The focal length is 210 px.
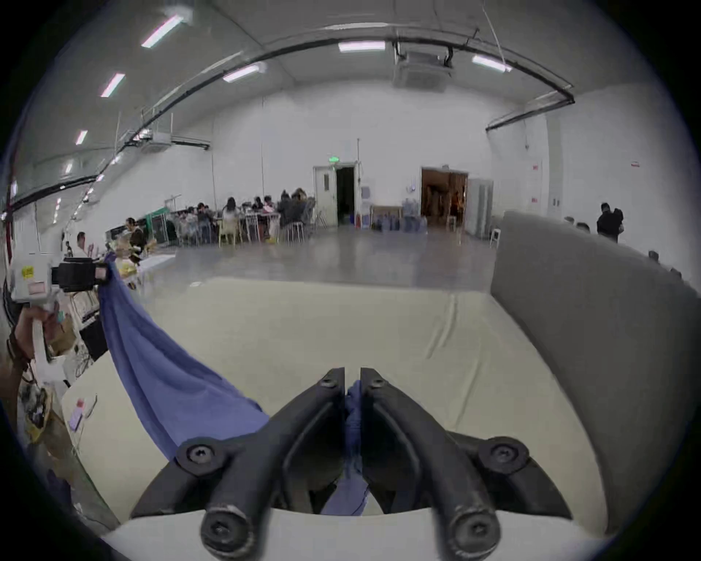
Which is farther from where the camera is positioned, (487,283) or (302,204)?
(302,204)

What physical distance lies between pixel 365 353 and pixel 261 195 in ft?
25.320

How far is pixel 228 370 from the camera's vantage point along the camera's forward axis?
0.607 metres

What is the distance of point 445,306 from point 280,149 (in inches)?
297.47

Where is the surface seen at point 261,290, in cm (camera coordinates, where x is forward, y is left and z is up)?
(121.5, 54.9, -5.8)

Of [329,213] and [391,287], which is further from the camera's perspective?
[329,213]

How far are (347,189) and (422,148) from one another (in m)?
2.933

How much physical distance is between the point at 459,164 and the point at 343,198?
4.205 m

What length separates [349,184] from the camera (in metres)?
6.637

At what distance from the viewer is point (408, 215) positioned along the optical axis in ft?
20.001

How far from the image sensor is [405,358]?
68.8 centimetres

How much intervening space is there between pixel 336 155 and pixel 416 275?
17.283 ft

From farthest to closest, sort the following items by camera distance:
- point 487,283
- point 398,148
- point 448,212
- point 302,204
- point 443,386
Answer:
1. point 448,212
2. point 398,148
3. point 302,204
4. point 487,283
5. point 443,386

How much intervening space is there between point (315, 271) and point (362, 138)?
17.161 ft

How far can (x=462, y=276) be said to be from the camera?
2.995 meters

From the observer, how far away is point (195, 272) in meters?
3.130

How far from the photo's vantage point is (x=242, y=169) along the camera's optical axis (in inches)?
253.85

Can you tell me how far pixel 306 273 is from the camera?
3.111 m

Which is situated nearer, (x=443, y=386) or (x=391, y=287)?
(x=443, y=386)

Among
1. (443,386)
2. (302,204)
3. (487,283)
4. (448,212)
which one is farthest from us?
(448,212)

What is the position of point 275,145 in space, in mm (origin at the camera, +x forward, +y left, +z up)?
(6033, 2650, 4795)

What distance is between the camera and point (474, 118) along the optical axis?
4.805 metres

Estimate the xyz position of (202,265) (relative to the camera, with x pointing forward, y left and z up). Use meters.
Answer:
(3.467, 2.954, 0.303)
